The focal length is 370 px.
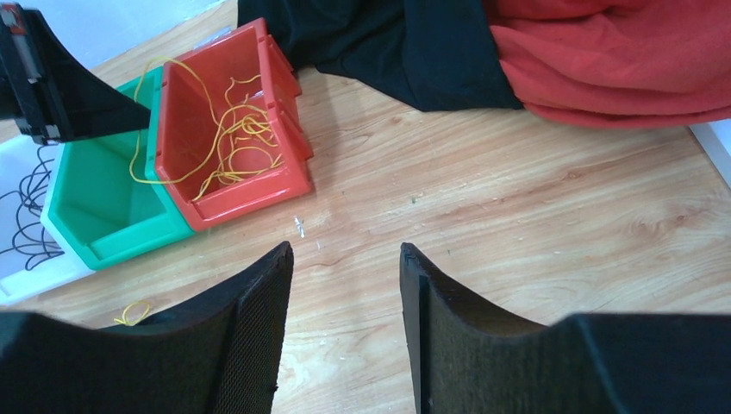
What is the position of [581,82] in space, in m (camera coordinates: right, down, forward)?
(0.132, -0.073, 0.220)

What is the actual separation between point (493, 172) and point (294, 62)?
246 mm

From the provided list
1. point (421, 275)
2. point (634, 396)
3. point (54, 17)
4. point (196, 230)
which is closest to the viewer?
point (634, 396)

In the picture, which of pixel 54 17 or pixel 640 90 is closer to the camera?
pixel 640 90

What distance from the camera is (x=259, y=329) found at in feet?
0.319

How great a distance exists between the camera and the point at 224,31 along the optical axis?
1.708 ft

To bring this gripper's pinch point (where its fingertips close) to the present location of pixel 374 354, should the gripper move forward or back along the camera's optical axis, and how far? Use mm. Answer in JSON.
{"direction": "forward", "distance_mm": 126}

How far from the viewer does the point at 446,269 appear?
283 mm

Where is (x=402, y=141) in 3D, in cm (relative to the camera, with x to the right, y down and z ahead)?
(3.7, -6.0, 34.6)

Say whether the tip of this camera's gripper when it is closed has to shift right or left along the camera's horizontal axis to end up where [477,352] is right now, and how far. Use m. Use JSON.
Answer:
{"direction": "right", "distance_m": 0.022}

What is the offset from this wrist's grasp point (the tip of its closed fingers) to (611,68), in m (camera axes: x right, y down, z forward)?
(0.137, -0.091, 0.043)

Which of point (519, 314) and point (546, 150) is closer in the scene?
point (519, 314)

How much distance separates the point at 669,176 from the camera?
0.259 meters

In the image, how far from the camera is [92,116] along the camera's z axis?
32.2 cm

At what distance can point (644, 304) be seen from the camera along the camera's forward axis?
23.3cm

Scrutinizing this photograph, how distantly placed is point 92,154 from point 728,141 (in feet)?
1.836

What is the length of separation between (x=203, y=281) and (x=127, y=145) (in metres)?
0.219

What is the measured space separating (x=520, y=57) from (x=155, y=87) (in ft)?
1.138

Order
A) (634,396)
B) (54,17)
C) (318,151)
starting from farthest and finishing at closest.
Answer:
(54,17) > (318,151) > (634,396)

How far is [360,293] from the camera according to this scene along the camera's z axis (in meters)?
0.297

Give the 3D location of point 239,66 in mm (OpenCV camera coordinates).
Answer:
(-132, -149, 397)

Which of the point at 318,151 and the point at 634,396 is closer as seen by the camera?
the point at 634,396

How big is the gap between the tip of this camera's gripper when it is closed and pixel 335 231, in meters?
0.180

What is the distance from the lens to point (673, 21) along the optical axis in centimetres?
25.8

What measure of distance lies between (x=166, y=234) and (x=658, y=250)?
1.294 ft

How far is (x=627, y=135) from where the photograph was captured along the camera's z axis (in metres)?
0.280

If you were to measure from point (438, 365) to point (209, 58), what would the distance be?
1.308ft
